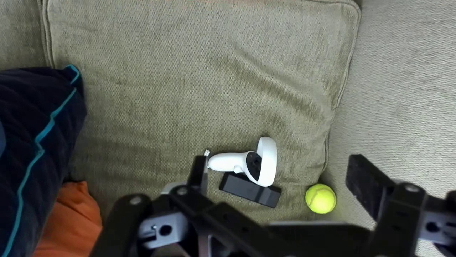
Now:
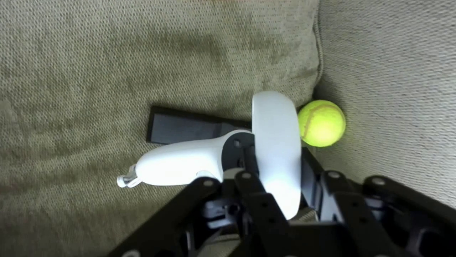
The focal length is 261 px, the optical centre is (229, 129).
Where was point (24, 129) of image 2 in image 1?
[157, 169]
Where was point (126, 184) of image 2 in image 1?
hidden
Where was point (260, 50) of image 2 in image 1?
[293, 150]
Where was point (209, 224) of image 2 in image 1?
on the gripper
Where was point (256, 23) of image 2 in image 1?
[294, 136]
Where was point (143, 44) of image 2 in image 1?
[232, 138]
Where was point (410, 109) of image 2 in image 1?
hidden
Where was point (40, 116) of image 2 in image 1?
[168, 164]
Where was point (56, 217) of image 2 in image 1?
hidden
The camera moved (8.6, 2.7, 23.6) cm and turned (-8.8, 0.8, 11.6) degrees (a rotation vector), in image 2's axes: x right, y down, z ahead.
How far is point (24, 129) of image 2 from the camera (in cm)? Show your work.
Match in image 1: (157, 169)
Lens distortion: small
With the camera's turn undone = (157, 169) rotated by (8.8, -0.8, -11.6) degrees = (160, 143)
Disparity in x = 160 − 24 = 136 px
Pixels from centre = 160 − 229 = -69 px
Depth = (focal length × move right − pixels from centre × move ahead) / disparity = (261 × 8.6 − (-69) × 23.6) / 136 = (2244.6 − (-1628.4)) / 136 = 3873 / 136 = 28.5 cm
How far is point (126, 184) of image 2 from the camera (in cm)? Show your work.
Match in image 1: hidden, so can't triangulate
Depth by eye ≈ 22.9 cm
